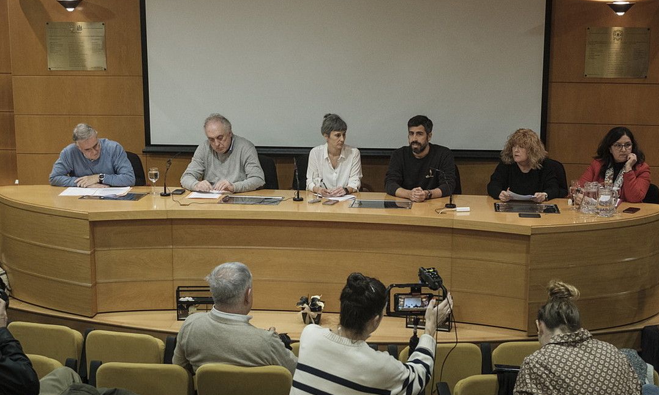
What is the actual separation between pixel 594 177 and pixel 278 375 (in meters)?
3.11

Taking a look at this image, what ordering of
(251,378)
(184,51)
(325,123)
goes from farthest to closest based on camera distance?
(184,51)
(325,123)
(251,378)

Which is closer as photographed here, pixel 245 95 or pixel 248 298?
pixel 248 298

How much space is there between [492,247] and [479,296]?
0.32 meters

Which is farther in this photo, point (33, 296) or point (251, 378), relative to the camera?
point (33, 296)

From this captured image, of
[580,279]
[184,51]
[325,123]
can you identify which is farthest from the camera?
[184,51]

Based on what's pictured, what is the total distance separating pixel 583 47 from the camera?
6250mm

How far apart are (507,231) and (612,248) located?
645mm

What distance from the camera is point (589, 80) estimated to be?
6.30m

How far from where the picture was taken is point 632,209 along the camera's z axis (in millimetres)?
4669

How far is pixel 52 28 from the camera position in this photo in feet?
21.6

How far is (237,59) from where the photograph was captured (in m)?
6.54

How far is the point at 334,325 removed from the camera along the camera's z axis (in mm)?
4518

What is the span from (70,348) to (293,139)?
136 inches

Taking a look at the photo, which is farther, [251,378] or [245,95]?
[245,95]

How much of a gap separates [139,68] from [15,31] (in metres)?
1.12

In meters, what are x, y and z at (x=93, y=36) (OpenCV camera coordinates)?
(-2.05, -1.40, 6.58)

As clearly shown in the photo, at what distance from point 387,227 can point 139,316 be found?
64.8 inches

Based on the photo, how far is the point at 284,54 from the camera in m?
6.50

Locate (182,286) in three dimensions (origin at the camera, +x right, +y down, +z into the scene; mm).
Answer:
(-930, 564, 4812)

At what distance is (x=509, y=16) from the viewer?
6.23 meters

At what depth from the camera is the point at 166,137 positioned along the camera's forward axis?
672 centimetres

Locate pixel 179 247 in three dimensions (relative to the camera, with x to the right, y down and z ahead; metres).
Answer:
(-0.94, 0.31, 4.80)
